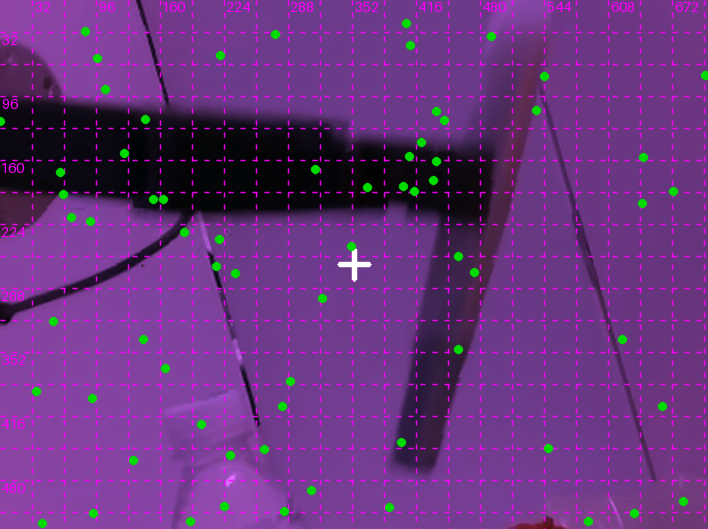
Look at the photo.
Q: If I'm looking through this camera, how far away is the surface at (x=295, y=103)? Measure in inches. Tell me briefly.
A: 32.7 inches, roughly.
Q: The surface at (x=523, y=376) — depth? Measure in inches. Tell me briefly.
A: Roughly 27.8 inches.
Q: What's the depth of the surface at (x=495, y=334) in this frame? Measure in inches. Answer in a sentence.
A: The depth is 28.3 inches.
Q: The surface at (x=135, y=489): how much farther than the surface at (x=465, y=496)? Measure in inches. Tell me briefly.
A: 4.6 inches farther.
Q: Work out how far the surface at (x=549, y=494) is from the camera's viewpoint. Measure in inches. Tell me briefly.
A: 27.9 inches.
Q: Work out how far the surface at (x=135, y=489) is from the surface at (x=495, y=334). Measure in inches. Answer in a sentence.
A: I'd say 13.9 inches.
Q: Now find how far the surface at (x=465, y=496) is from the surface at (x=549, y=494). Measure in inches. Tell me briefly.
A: 3.2 inches or so.
